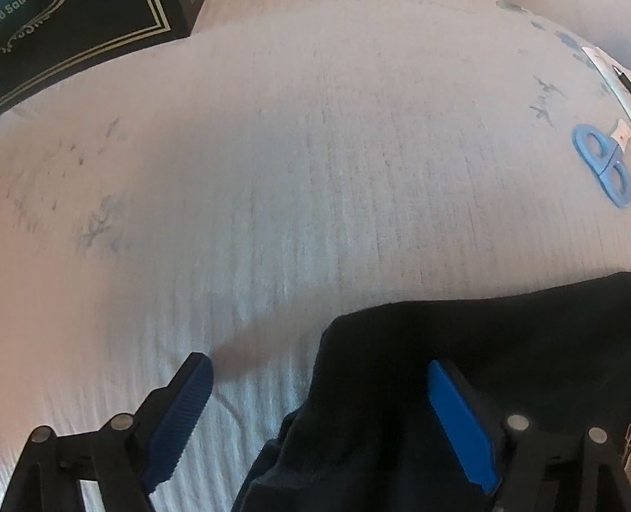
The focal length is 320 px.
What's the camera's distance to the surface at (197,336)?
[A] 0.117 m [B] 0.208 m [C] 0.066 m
A
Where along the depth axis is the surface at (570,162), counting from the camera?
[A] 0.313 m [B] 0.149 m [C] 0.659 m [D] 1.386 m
B
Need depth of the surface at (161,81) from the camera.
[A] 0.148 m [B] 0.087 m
A
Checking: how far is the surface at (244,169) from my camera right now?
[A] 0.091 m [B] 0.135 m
B
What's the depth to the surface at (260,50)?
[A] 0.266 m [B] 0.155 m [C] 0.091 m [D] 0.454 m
B
